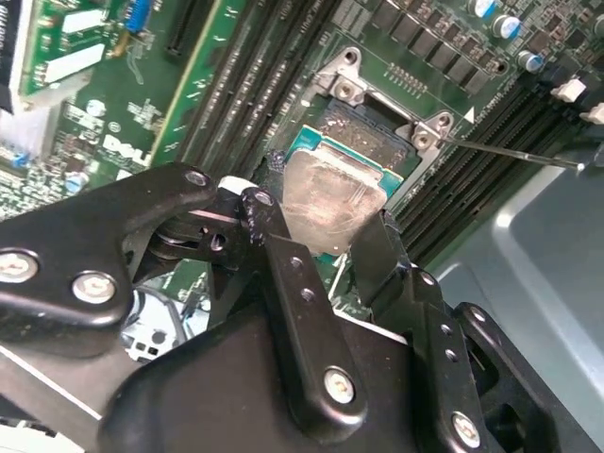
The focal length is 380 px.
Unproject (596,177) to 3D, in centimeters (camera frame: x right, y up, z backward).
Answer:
(14.0, 2.2, -17.4)

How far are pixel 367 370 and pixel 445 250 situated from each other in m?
0.17

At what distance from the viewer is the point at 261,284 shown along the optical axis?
0.09 m

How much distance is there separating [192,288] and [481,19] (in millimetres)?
218

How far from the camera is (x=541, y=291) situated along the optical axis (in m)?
0.17

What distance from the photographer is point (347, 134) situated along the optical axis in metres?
0.18

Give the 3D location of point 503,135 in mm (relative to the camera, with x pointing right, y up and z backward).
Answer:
(101, 45, -185)

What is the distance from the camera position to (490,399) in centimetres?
9.7

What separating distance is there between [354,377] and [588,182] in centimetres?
17.6

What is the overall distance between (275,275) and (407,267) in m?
0.06

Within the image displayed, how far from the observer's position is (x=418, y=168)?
0.20 metres

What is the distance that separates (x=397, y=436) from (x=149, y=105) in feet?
0.57

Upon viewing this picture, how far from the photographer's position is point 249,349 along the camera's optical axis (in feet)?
0.22

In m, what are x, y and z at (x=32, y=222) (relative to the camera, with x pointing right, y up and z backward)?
(-0.047, 0.000, -0.065)

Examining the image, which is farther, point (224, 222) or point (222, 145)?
point (222, 145)

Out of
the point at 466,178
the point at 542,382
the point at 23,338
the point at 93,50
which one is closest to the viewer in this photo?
the point at 23,338

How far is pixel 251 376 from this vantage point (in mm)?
63

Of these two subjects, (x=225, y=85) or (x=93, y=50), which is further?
(x=225, y=85)

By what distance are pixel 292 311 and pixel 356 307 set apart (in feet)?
0.65

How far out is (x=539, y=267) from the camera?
0.18 m

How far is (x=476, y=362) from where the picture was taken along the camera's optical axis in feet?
0.34

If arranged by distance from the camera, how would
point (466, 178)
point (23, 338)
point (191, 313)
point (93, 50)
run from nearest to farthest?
1. point (23, 338)
2. point (93, 50)
3. point (466, 178)
4. point (191, 313)

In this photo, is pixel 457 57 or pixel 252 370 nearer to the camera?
pixel 252 370
